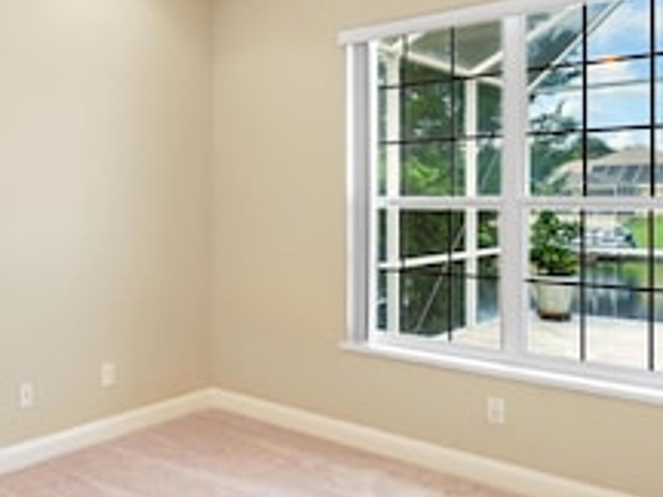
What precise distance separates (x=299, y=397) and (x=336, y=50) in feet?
6.22

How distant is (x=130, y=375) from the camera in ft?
13.7

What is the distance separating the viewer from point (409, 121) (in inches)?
159

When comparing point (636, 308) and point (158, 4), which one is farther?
point (158, 4)

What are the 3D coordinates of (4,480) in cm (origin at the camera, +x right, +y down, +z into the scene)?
(-149, 103, 342)

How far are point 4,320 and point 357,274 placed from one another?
5.90ft

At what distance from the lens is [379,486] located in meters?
3.57

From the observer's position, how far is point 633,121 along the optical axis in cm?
332

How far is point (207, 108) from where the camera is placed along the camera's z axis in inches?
178

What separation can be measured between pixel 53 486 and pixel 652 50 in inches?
124

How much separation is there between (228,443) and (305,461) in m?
0.45

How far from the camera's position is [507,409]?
3586mm

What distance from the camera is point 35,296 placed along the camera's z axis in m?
3.64

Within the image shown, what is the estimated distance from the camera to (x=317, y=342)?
4.21m

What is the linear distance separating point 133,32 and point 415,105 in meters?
1.59

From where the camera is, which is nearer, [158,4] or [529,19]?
[529,19]

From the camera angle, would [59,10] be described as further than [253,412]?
No

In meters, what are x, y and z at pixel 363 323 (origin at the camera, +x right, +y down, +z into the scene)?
(0.14, 0.38, 4.15)

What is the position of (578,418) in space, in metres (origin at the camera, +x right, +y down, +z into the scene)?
(0.99, 0.68, 3.40)

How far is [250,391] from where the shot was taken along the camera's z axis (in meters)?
4.50

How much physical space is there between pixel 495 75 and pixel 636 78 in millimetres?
643
